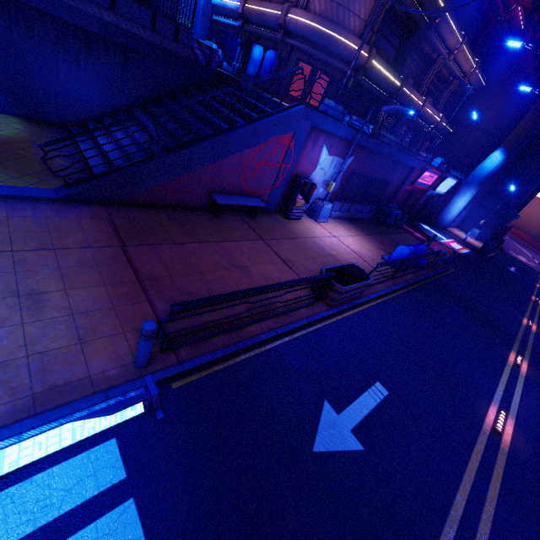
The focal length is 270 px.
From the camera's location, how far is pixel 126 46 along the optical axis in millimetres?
11219

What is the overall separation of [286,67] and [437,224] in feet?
69.8

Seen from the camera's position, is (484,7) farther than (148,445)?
Yes

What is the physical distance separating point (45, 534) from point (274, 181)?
1177 centimetres

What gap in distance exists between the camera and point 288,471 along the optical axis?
4582 mm

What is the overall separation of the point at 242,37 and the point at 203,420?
26.0 metres

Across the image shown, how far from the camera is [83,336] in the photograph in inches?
192

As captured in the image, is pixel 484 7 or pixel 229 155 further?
pixel 484 7

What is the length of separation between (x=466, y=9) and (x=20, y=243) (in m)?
32.3

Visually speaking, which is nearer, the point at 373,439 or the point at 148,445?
the point at 148,445

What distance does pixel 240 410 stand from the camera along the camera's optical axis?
16.7 feet

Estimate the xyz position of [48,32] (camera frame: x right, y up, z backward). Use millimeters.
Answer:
(-8017, 8598, -9773)

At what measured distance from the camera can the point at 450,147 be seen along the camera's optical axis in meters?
31.1

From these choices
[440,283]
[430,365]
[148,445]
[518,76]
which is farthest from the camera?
[518,76]

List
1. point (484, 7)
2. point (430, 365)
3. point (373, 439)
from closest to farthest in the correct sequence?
1. point (373, 439)
2. point (430, 365)
3. point (484, 7)

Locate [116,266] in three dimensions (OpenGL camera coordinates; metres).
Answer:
(-3.70, 0.09, -6.53)

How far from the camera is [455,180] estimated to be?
25422mm

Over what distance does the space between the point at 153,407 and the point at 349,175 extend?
568 inches

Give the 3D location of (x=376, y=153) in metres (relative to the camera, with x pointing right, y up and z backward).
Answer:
(6.31, 6.86, -15.96)

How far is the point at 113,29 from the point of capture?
34.9ft

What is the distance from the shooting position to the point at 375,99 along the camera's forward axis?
21453 mm

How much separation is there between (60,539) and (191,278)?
5007 mm

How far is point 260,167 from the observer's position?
11.2 metres
